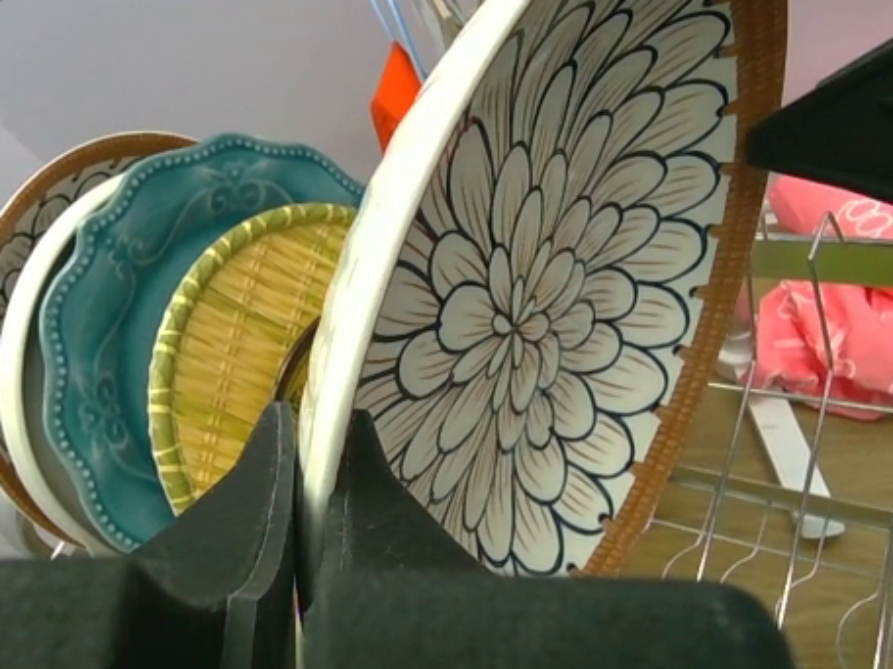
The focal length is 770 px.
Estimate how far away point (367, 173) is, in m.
0.845
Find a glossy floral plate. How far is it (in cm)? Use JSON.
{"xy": [541, 265], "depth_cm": 20.4}
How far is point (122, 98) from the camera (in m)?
0.807
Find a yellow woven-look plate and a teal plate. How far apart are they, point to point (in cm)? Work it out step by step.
Yellow woven-look plate: pixel (249, 298), depth ≈ 32.6 cm
Teal plate: pixel (181, 200), depth ≈ 32.6 cm
Difference in the image plane ≈ 5.1 cm
Depth difference = 32.6 - 32.6 = 0.0 cm
Distance = sqrt(difference in the image plane^2 + depth difference^2) = sqrt(5.1^2 + 0.0^2) = 5.1 cm
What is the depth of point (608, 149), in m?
0.207
